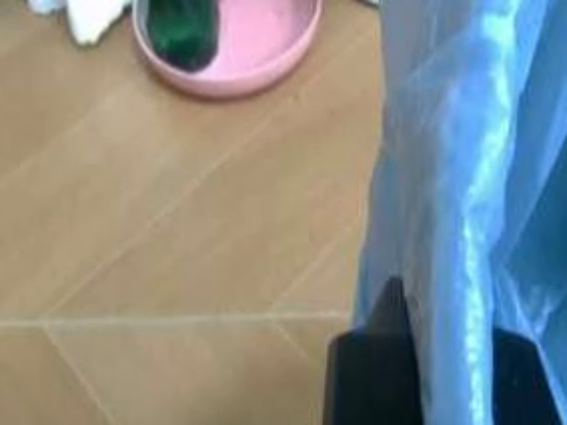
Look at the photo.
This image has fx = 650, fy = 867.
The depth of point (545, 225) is twenty-four centimetres.
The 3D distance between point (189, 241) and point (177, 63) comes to eighteen centimetres.
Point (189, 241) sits sixty-two centimetres from the camera.
